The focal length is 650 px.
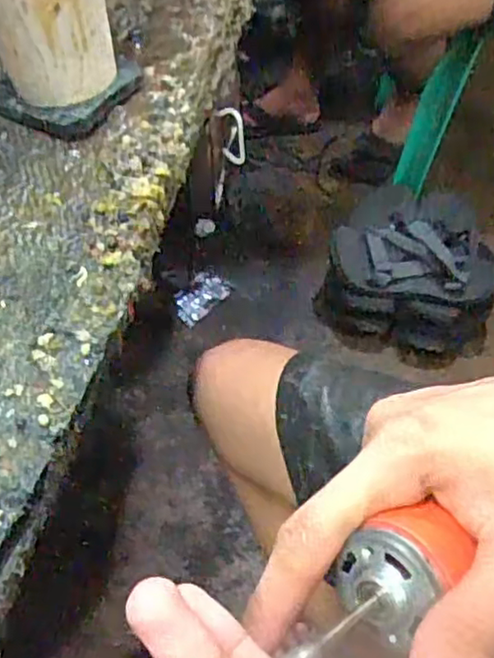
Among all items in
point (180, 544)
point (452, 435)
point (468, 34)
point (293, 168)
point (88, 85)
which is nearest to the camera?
point (452, 435)

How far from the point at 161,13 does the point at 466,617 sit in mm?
545

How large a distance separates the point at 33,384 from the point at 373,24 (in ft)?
3.86

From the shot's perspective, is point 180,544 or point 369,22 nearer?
point 180,544

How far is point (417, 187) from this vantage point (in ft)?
4.39

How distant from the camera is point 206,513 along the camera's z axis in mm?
935

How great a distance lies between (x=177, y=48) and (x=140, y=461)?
0.61 metres

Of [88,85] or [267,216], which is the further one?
[267,216]

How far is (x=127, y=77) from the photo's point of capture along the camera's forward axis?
48.4cm

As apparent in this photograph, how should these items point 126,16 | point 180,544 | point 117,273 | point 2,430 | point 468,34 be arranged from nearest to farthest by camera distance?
point 2,430, point 117,273, point 126,16, point 180,544, point 468,34

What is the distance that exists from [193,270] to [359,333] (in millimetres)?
332

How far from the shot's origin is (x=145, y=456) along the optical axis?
96.7cm

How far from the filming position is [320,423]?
51.3 cm

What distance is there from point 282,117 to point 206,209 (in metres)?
0.38

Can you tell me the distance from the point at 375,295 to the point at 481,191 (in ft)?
1.76

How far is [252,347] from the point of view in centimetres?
59.4

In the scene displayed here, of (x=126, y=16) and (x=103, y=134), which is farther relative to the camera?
(x=126, y=16)

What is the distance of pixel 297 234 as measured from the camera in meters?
1.32

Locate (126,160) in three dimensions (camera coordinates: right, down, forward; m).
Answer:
(-0.083, -0.116, 0.446)

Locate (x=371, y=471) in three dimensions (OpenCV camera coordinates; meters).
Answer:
(0.042, 0.048, 0.220)

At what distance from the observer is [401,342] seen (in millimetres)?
1127

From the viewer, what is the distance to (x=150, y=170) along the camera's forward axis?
44.6cm

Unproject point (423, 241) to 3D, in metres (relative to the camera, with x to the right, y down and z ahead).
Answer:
(0.295, -0.146, 1.098)
